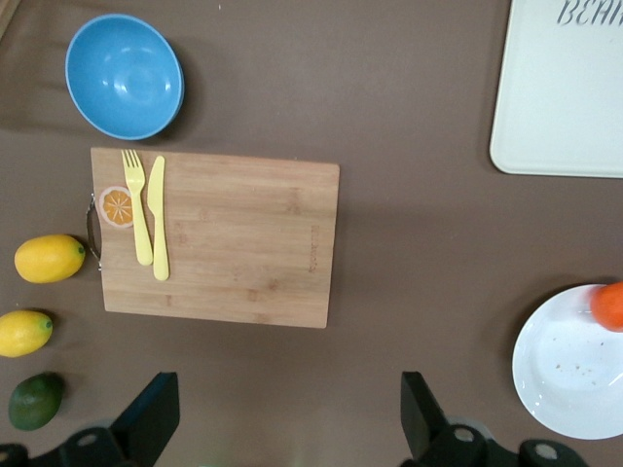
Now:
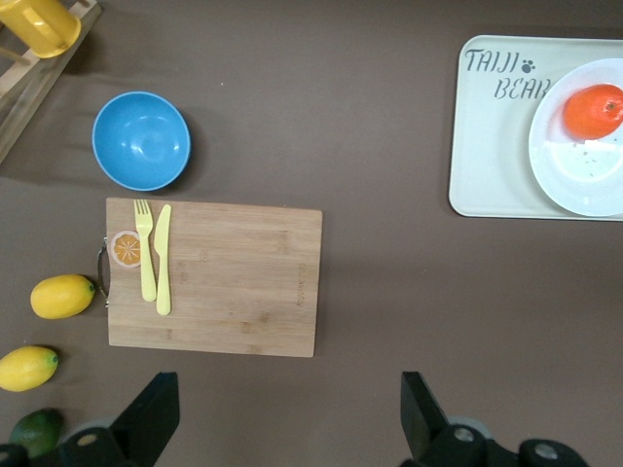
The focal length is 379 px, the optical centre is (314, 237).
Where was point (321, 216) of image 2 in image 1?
[338, 171]
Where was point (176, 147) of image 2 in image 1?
[167, 86]
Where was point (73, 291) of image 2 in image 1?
[60, 253]
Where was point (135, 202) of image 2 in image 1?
[123, 153]
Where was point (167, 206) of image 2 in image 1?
[160, 158]
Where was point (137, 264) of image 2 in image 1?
[130, 224]
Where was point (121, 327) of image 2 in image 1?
[116, 292]
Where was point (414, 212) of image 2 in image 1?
[447, 168]
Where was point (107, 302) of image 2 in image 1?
[100, 265]
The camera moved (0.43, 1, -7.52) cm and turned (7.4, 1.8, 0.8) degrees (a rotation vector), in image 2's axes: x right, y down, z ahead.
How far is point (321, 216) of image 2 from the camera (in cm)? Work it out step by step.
In image 1: (338, 171)
Lens distortion: small
Without the rotation = (338, 171) rotated by (-7.4, -1.8, -0.8) degrees = (325, 220)
Parallax in x = 325 - 321 = 4 px, too small to triangulate
Depth ≈ 57.7 cm
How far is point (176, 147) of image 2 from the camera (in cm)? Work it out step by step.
In image 1: (167, 86)
Lens distortion: small
Without the rotation = (167, 86) rotated by (-7.4, -1.8, -0.8) degrees = (158, 141)
Parallax in x = 158 - 176 = -18 px
Pixels from centre = 158 - 314 = -156 px
Depth = (focal length · move right - pixels from centre · move ahead) / parallax = (379 · 0.43 - (-156) · (-7.52)) / (-18) = (162.97 - 1173.12) / (-18) = -1010.15 / (-18) = 56.1 cm
